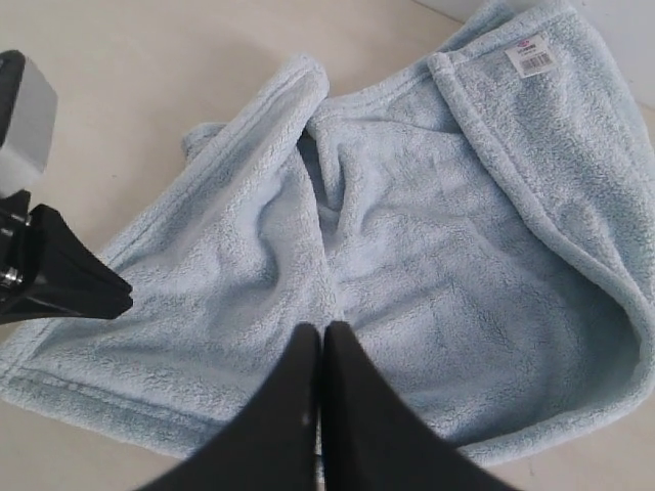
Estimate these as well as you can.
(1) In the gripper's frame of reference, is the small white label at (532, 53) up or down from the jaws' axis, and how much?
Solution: Up 5.8 centimetres.
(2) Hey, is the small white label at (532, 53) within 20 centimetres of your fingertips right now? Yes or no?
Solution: No.
